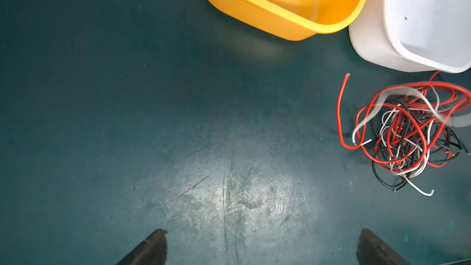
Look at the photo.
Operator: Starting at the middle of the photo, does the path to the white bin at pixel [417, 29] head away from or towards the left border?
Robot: away from
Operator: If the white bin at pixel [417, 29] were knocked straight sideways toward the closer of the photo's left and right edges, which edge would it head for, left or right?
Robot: right
